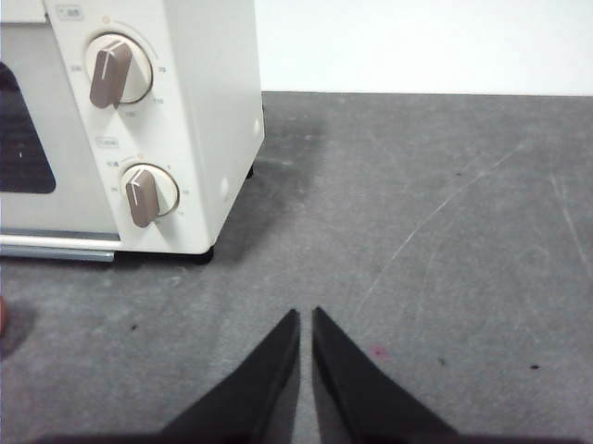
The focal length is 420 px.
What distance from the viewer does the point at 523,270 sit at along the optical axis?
1.029ft

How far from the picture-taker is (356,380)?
0.080 metres

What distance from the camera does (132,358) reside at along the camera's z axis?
25.2cm

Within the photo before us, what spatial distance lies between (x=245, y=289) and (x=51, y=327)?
0.127 m

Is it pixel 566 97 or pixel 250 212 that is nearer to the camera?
pixel 250 212

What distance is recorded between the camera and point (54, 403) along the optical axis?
0.748 feet

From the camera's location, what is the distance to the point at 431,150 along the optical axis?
49.5cm

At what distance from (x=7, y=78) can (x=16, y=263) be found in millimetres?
157

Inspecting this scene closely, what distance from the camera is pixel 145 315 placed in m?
0.281

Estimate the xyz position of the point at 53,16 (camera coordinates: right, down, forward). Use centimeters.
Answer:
(-12.7, -10.4, 21.2)

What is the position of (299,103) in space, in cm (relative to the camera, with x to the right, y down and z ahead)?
(-0.6, -18.3, 64.6)

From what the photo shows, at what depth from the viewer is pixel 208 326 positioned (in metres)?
0.273

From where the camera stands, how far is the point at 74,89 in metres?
0.234

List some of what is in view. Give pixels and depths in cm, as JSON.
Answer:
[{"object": "egg", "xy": [3, 317], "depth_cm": 26.1}]

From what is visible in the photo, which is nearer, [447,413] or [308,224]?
[447,413]

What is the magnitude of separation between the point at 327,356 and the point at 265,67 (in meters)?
0.652

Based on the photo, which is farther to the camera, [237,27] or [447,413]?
[237,27]

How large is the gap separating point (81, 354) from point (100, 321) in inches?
1.06
